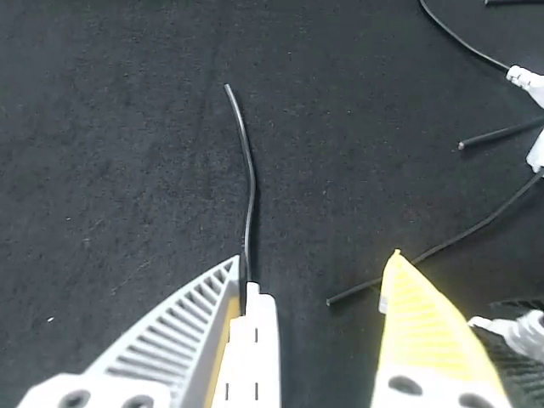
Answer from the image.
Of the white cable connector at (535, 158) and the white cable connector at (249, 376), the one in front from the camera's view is the white cable connector at (249, 376).
